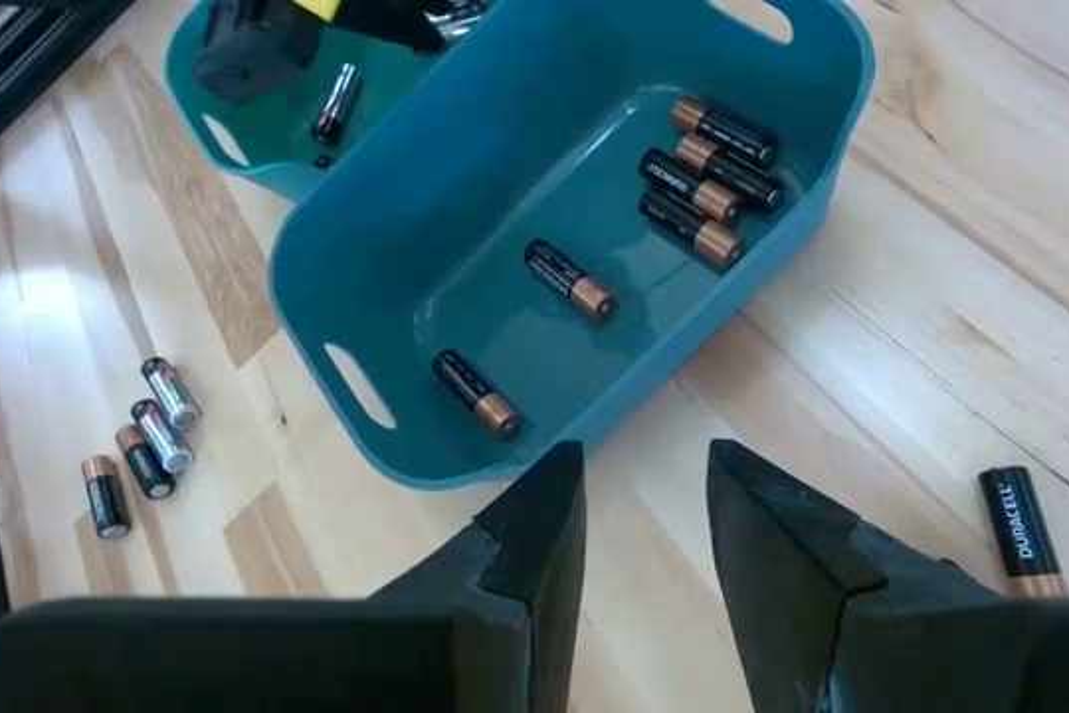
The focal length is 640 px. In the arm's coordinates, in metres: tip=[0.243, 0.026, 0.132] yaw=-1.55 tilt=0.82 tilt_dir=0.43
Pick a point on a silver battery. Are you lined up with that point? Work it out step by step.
Silver battery: at (173, 452)
Spot straight below the gripper: (764, 550)
Offset right in the picture: about -0.293 m
Offset up in the picture: about 0.057 m
Picture right, in the arm's axes = (cos(yaw), sin(yaw)) = (cos(-1.55), sin(-1.55)) = (0.021, -1.000)
Picture up, in the arm's axes = (-sin(yaw), cos(yaw)) = (1.000, 0.021)
Move = offset right * picture right + offset up * picture up = -0.293 * (0.021, -1.000) + 0.057 * (1.000, 0.021) = (0.051, 0.294) m
Goal = tip + move = (0.243, 0.026) + (0.051, 0.294) = (0.294, 0.320) m
Distance to move = sqrt(0.051^2 + 0.294^2) = 0.298 m
Lined up (within 0.02 m)? 0.298 >= 0.02, so no
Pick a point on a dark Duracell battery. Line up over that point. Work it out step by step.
Dark Duracell battery: at (547, 260)
Spot straight below the gripper: (764, 550)
Offset right in the picture: about -0.077 m
Offset up in the picture: about 0.123 m
Picture right, in the arm's axes = (cos(yaw), sin(yaw)) = (cos(-1.55), sin(-1.55)) = (0.021, -1.000)
Picture up, in the arm's axes = (-sin(yaw), cos(yaw)) = (1.000, 0.021)
Move = offset right * picture right + offset up * picture up = -0.077 * (0.021, -1.000) + 0.123 * (1.000, 0.021) = (0.121, 0.080) m
Goal = tip + move = (0.243, 0.026) + (0.121, 0.080) = (0.364, 0.106) m
Distance to move = sqrt(0.121^2 + 0.080^2) = 0.145 m
Lined up already (within 0.02 m)? 0.145 >= 0.02, so no
